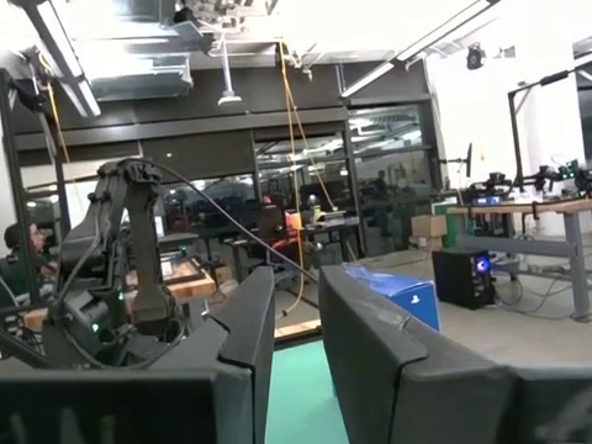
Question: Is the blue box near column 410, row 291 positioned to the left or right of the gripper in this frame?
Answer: Right, as far as I can tell.

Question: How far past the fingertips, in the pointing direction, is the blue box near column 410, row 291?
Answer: 30 centimeters more.

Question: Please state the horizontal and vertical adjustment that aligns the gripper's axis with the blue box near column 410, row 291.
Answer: Move the gripper 15 centimeters right and 18 centimeters down.

